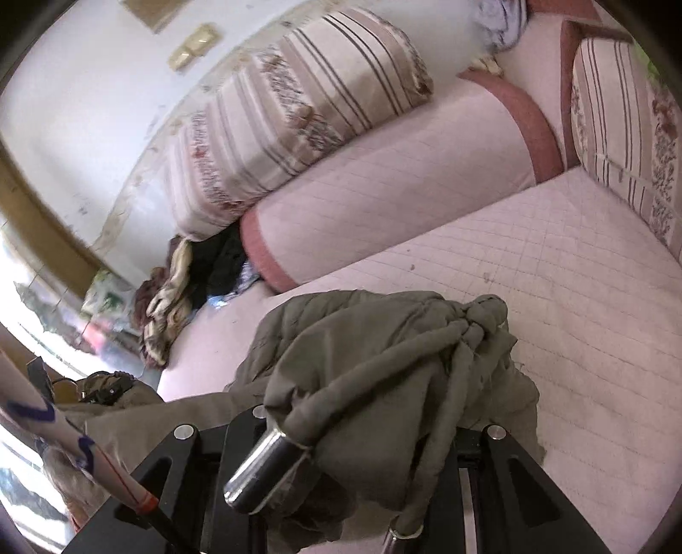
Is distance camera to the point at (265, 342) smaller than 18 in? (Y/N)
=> Y
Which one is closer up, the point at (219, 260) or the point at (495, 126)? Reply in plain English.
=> That would be the point at (495, 126).
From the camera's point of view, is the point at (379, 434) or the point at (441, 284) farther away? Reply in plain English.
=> My answer is the point at (441, 284).
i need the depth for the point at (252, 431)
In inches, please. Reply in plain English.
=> It's about 2.7 in away.
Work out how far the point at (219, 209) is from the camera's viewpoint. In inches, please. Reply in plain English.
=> It's 24.1 in away.
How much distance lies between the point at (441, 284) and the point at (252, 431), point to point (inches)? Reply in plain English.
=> 15.6 in or so.
